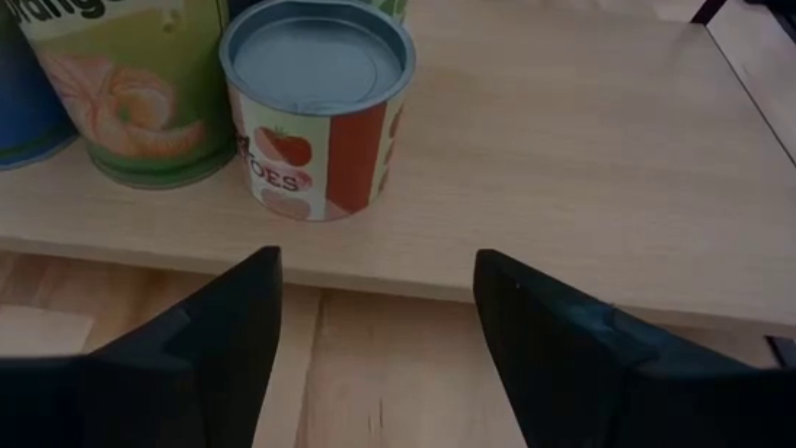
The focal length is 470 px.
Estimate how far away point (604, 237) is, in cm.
20.2
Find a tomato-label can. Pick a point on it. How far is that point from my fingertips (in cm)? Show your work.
Where the fingertips would meet: pixel (389, 275), depth ~ 11.0 cm
Tomato-label can: pixel (317, 111), depth ~ 14.6 cm
Ahead = object depth - fingertip depth = 14.6 - 11.0 = 3.6 cm
Right of the fingertips ~ -1.9 cm
Down from the fingertips ~ -4.4 cm
Total distance = sqrt(ahead**2 + right**2 + down**2) = sqrt(3.6**2 + (-1.9)**2 + (-4.4)**2) = 6.0 cm
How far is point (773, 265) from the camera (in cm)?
20.0
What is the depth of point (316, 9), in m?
0.186
